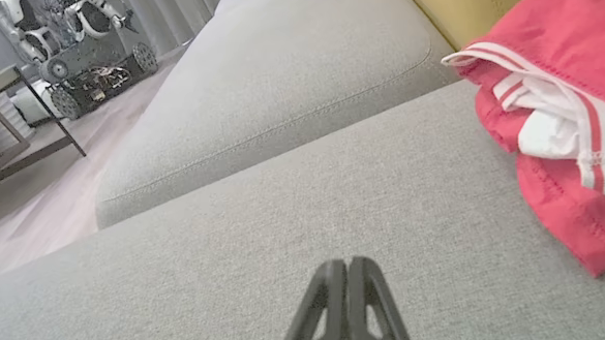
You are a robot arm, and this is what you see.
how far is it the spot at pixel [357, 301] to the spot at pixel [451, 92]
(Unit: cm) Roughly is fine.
38
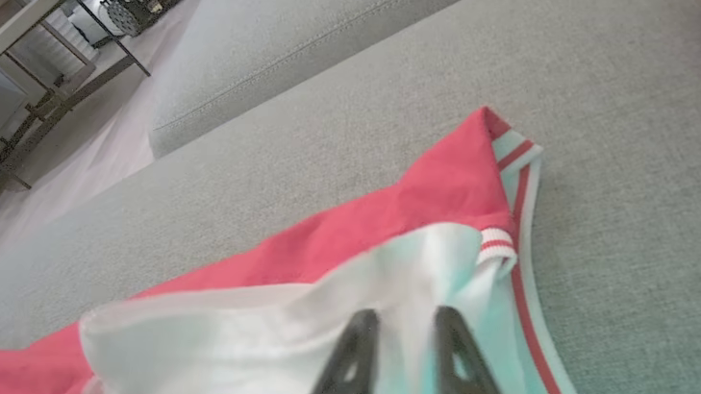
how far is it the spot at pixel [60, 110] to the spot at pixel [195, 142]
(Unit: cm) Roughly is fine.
253
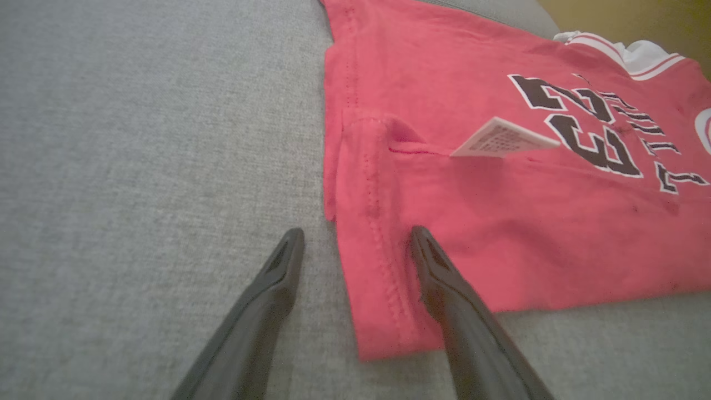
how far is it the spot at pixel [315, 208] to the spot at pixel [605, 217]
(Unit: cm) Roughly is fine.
13
